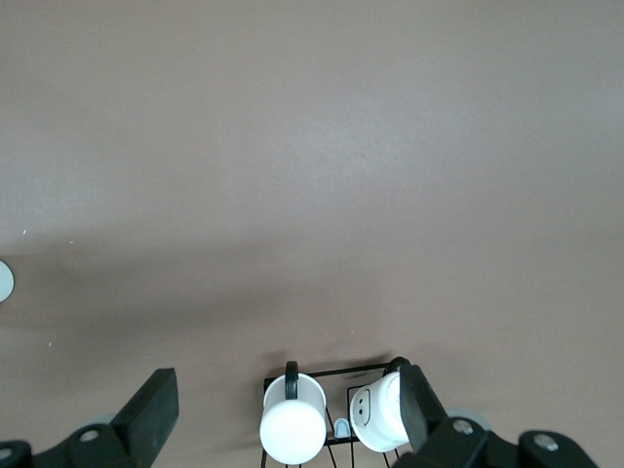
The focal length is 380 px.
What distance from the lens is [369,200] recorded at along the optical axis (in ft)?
1.97

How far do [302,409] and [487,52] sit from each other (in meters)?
0.59

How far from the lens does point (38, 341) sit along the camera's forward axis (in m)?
0.61

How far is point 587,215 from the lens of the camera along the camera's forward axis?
2.033 feet

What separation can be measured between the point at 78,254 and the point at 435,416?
0.63 meters

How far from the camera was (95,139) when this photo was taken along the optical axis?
569 mm

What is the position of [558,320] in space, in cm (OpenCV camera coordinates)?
(41.9, 14.6, 64.2)

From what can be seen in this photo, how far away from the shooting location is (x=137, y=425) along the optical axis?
116 millimetres

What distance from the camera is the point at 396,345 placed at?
0.64m

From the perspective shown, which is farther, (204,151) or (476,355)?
(476,355)

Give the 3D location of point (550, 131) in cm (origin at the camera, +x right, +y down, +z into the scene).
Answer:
(37.7, -16.7, 59.8)

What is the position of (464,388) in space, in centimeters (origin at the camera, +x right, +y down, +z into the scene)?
(26.1, 26.6, 65.2)

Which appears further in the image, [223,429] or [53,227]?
[223,429]

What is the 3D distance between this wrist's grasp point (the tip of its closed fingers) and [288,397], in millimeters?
383

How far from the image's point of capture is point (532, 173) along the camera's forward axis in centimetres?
60.6

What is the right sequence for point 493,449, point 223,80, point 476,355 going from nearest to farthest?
1. point 493,449
2. point 223,80
3. point 476,355

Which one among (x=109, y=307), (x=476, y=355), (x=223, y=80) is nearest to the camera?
(x=223, y=80)

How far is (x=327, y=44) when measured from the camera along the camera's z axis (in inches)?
22.27

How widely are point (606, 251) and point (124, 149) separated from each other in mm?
801

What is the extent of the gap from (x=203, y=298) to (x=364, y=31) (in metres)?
0.48

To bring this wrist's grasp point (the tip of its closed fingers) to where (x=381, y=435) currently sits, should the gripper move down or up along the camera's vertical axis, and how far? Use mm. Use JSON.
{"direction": "down", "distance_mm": 212}

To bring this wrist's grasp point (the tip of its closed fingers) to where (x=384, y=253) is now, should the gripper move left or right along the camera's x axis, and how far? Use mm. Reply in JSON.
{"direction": "right", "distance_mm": 125}

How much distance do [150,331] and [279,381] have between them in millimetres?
230

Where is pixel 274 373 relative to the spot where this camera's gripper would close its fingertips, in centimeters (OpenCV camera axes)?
(-5.7, 17.3, 47.0)

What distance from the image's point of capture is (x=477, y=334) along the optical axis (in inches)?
25.18

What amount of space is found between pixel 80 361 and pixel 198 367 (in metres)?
0.19

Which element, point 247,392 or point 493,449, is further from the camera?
point 247,392
